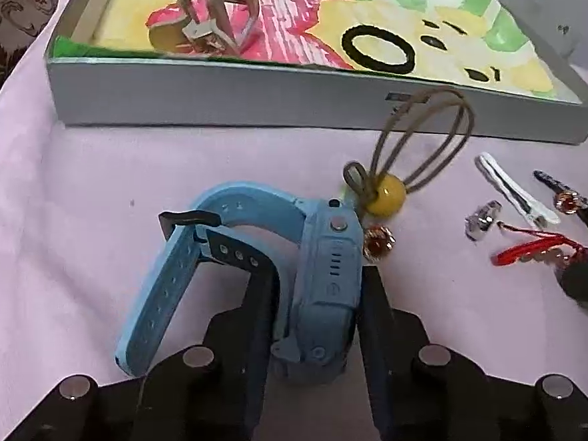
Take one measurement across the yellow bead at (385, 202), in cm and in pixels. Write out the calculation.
Actual size ~ 1.8 cm
Edges: (378, 219), (397, 177)
Size in the image = sqrt((397 - 378)**2 + (219 - 177)**2) = 46 px
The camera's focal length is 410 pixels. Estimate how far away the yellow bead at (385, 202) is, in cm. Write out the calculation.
Depth = focal length * actual size / size in the image = 410 * 1.8 / 46 = 16.0 cm
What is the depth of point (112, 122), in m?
0.17
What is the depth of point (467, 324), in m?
0.15
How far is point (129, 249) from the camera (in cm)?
13.5
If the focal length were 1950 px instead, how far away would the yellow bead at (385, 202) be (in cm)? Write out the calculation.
Depth = focal length * actual size / size in the image = 1950 * 1.8 / 46 = 76.3 cm
